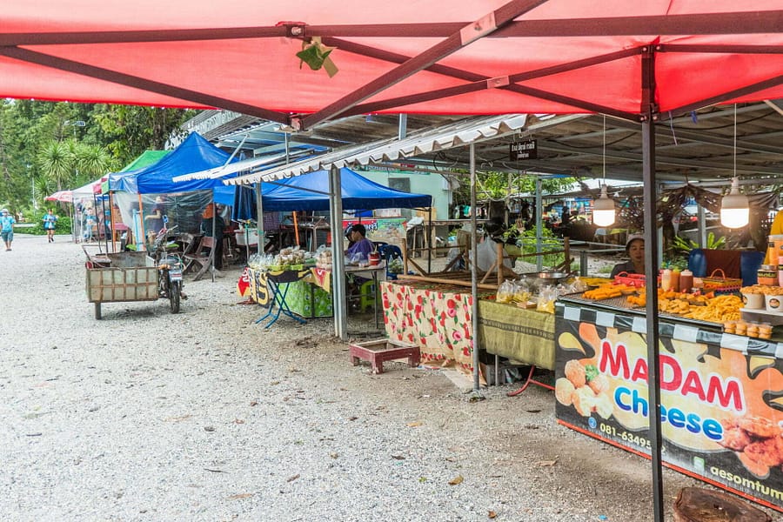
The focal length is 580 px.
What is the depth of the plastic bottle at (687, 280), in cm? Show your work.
Edge pixels: (686, 269), (686, 292)
Physical size ≈ 18.8 cm
Size in pixels = 292 - 269 = 23 px
Depth = focal length · physical size / size in pixels = 580 · 18.8 / 23 = 474.1 cm
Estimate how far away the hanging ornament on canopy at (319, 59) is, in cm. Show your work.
Edge pixels: (304, 40), (334, 75)
Physical size ≈ 16.5 cm
Size in pixels = √((334 - 304)² + (75 - 40)²) = 46 px
Depth = focal length · physical size / size in pixels = 580 · 16.5 / 46 = 208.0 cm
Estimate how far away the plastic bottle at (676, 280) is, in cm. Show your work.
Edge pixels: (675, 268), (675, 291)
Physical size ≈ 19.1 cm
Size in pixels = 291 - 268 = 23 px
Depth = focal length · physical size / size in pixels = 580 · 19.1 / 23 = 481.7 cm
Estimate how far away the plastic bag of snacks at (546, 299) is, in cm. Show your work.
Edge pixels: (549, 285), (544, 312)
Physical size ≈ 24.4 cm
Size in pixels = √((549 - 544)² + (312 - 285)²) = 27 px
Depth = focal length · physical size / size in pixels = 580 · 24.4 / 27 = 524.1 cm
